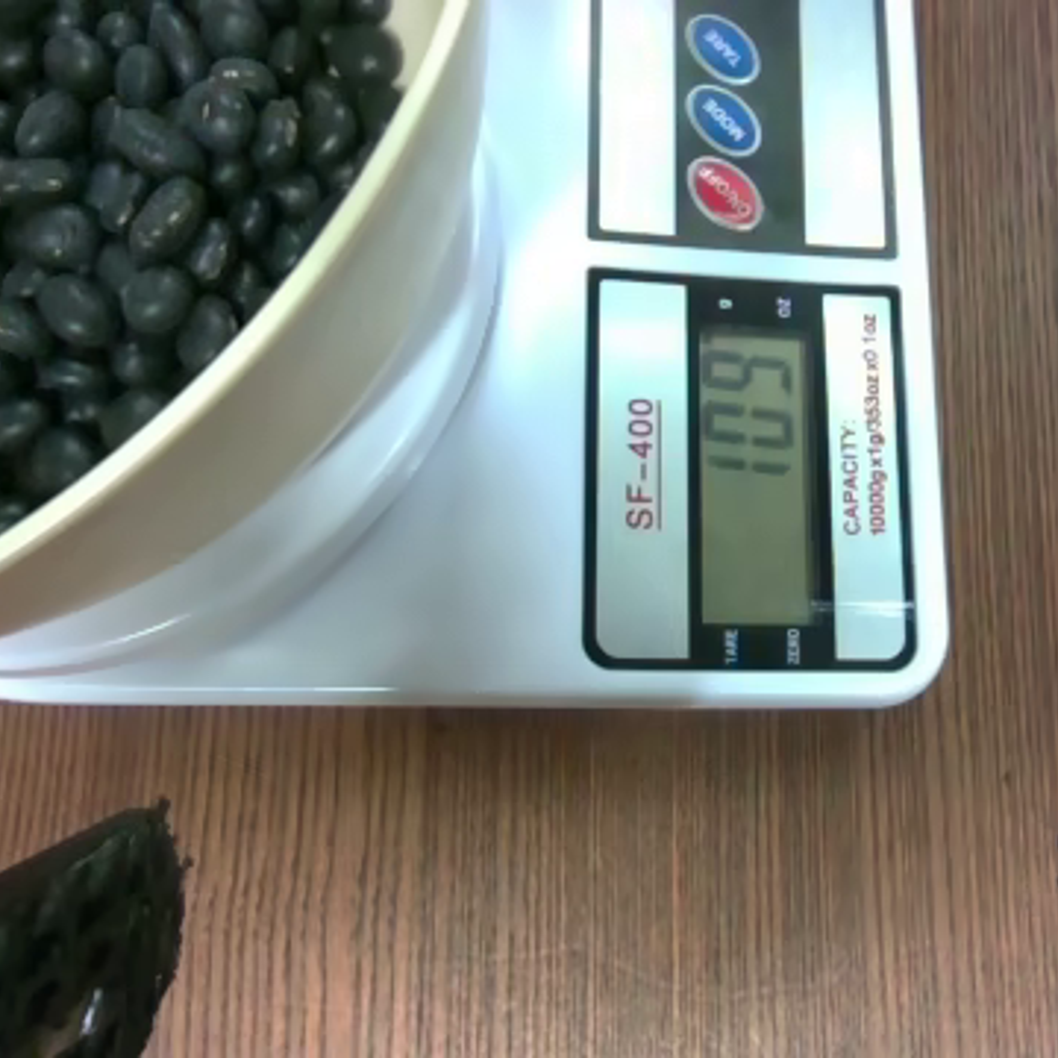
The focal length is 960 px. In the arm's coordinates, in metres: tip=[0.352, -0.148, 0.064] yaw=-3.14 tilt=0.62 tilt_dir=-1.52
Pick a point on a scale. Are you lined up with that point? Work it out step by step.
Scale: at (615, 515)
Where the gripper would land, going straight down: (653, 788)
Offset right in the picture ≈ -0.006 m
Offset up in the picture ≈ 0.046 m
Picture right, in the arm's axes = (cos(yaw), sin(yaw)) = (cos(-3.14), sin(-3.14)) = (-1.000, -0.002)
Picture up, in the arm's axes = (-sin(yaw), cos(yaw)) = (0.002, -1.000)
Move = offset right × picture right + offset up × picture up = -0.006 × (-1.000, -0.002) + 0.046 × (0.002, -1.000) = (0.006, -0.046) m
Target = tip + move = (0.352, -0.148) + (0.006, -0.046) = (0.358, -0.194) m
Length of the move = √(0.006² + (-0.046)²) = 0.046 m
Lined up (within 0.02 m)? 0.046 ≥ 0.02, so no
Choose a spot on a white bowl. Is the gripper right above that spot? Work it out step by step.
White bowl: at (136, 527)
Where the gripper would land, going straight down: (653, 788)
Offset right in the picture ≈ -0.042 m
Offset up in the picture ≈ 0.031 m
Picture right, in the arm's axes = (cos(yaw), sin(yaw)) = (cos(-3.14), sin(-3.14)) = (-1.000, -0.002)
Picture up, in the arm's axes = (-sin(yaw), cos(yaw)) = (0.002, -1.000)
Move = offset right × picture right + offset up × picture up = -0.042 × (-1.000, -0.002) + 0.031 × (0.002, -1.000) = (0.042, -0.031) m
Target = tip + move = (0.352, -0.148) + (0.042, -0.031) = (0.394, -0.179) m
Length of the move = √(0.042² + (-0.031)²) = 0.052 m
Lined up (within 0.02 m)? 0.052 ≥ 0.02, so no
